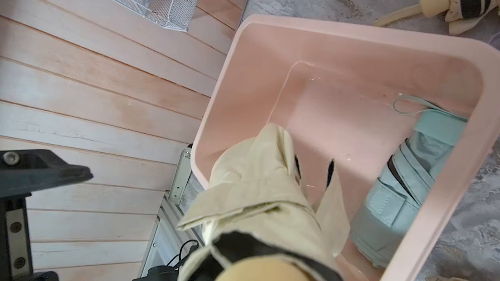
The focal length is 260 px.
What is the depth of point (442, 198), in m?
0.148
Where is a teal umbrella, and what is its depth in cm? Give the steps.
Pixel: (414, 168)
Edges: (365, 256), (434, 104)
Size in the image = √((434 − 365)² + (256 − 104)²) = 167 px
Real size ≈ 16.3 cm
Distance from the camera = focal length × real size / size in the image = 260 × 16.3 / 167 = 25.4 cm
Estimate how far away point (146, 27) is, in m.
0.578
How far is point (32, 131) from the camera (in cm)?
52.0
